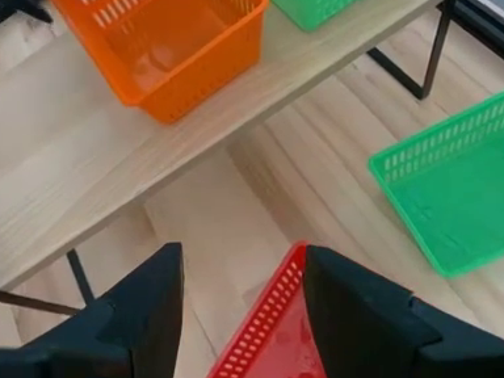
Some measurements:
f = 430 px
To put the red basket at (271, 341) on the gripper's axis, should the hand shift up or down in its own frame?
down
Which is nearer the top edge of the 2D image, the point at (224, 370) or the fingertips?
The fingertips
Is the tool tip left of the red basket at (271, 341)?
Yep
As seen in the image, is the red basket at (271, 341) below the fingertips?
Yep
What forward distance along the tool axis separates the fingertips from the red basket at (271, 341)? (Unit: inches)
8.2
